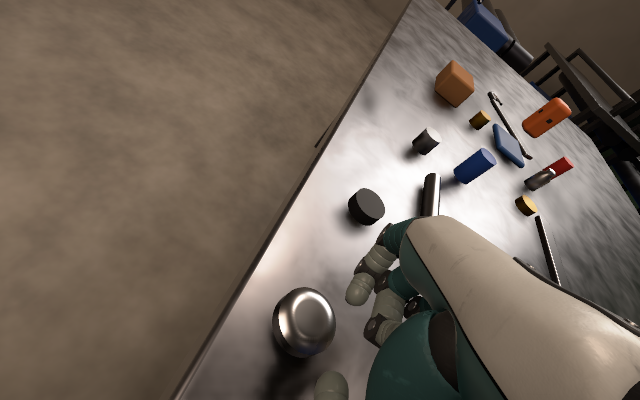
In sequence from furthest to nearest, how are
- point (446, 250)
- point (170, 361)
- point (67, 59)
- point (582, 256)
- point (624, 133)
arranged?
point (624, 133)
point (67, 59)
point (170, 361)
point (582, 256)
point (446, 250)

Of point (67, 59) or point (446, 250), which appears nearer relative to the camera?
point (446, 250)

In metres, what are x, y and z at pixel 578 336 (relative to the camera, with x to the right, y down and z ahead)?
(0.052, 0.028, 0.062)

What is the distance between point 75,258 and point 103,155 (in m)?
0.386

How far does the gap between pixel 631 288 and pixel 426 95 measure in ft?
1.736

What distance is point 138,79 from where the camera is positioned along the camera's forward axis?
134.6cm

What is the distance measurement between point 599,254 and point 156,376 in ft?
3.512

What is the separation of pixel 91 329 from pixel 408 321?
1.003 meters

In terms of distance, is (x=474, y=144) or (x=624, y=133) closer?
(x=474, y=144)

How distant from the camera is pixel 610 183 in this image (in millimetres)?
1035

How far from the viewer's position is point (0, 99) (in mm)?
1009

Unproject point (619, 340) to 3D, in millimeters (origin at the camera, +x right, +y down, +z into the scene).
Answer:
(60, 28, 62)

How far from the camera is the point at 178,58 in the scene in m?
1.547

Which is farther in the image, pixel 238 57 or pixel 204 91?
pixel 238 57

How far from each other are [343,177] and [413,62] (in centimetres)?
45.3

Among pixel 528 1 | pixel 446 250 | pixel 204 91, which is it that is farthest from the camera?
pixel 528 1

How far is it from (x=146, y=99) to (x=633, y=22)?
4595mm

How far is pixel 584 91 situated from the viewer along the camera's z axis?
7.390 feet

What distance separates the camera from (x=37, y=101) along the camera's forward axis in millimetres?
1068

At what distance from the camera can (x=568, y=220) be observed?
60.6 cm

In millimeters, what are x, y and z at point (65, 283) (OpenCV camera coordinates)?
(-691, 227, 840)

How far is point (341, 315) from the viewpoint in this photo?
0.227 m

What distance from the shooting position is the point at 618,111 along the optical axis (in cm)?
209.3
